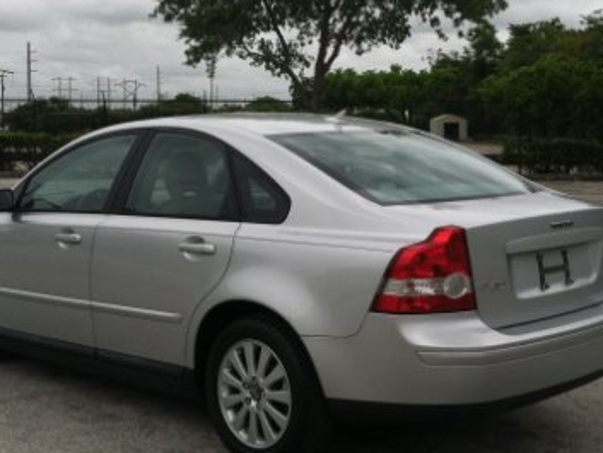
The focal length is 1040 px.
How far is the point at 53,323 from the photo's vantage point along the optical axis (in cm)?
536

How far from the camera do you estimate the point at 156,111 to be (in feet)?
125

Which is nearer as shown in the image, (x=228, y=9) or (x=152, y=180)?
(x=152, y=180)

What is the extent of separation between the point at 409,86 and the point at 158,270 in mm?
68445

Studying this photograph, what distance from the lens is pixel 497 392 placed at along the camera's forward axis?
160 inches

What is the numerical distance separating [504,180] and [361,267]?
1.28 m

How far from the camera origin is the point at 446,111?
39.8 m

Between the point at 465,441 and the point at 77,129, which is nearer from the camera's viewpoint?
the point at 465,441

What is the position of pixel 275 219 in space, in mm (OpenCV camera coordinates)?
(-110, -29, 4444)

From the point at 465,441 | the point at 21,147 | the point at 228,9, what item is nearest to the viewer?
the point at 465,441

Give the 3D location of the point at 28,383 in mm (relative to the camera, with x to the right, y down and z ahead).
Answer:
(-1518, 873, 5762)

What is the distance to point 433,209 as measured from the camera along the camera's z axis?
430 centimetres

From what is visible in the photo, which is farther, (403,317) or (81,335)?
(81,335)

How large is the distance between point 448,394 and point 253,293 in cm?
91

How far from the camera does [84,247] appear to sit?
16.9 ft

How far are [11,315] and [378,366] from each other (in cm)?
247

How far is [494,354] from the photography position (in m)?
4.02

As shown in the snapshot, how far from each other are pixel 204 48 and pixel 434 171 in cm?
3048

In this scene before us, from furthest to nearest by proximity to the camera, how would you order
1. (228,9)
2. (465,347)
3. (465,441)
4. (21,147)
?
(228,9)
(21,147)
(465,441)
(465,347)

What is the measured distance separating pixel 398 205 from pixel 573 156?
76.3 feet

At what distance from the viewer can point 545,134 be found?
3159 centimetres

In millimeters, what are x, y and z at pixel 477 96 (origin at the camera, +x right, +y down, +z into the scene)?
(6571, -4856, 39052)

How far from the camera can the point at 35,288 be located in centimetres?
546
